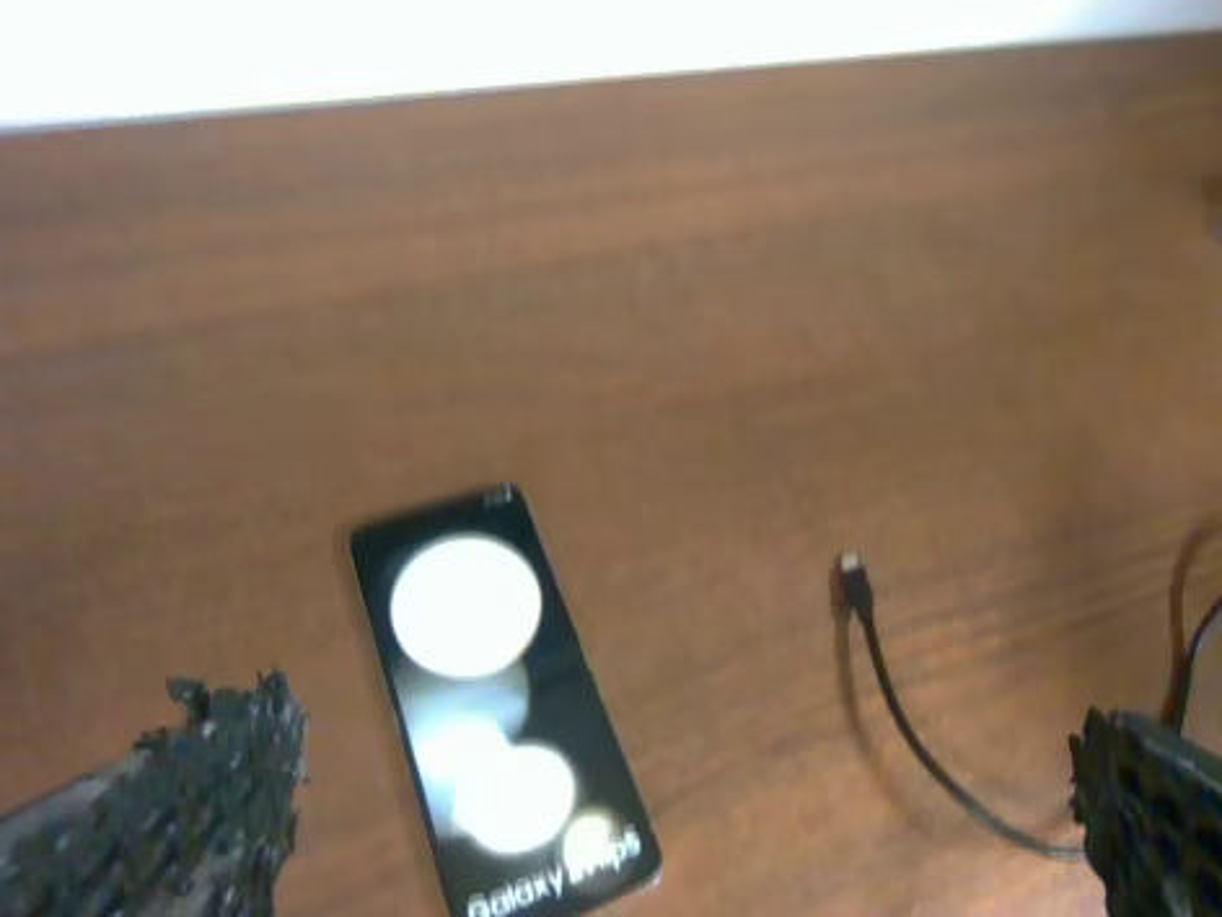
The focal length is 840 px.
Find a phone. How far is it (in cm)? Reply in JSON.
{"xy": [534, 812], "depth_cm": 29.3}
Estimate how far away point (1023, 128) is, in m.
0.601
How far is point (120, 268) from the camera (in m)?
0.394
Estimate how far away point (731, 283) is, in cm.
46.2
